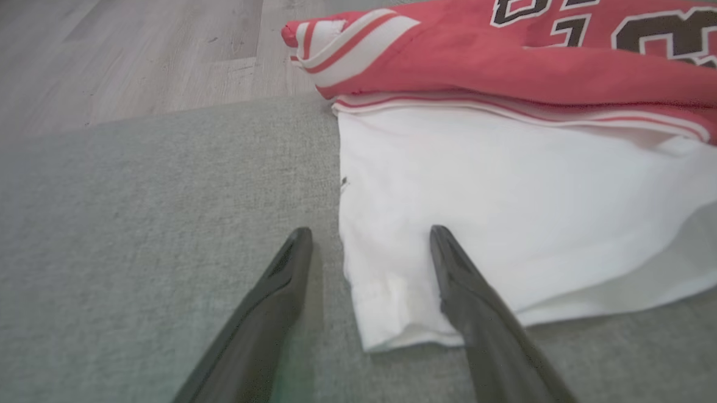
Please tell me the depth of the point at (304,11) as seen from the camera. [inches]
42.1 in
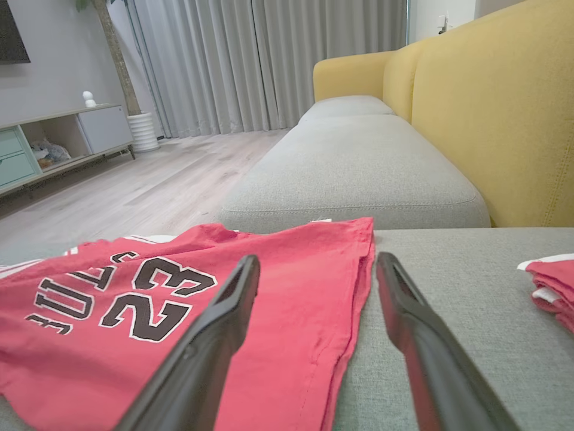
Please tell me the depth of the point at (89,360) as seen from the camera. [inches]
8.5 in
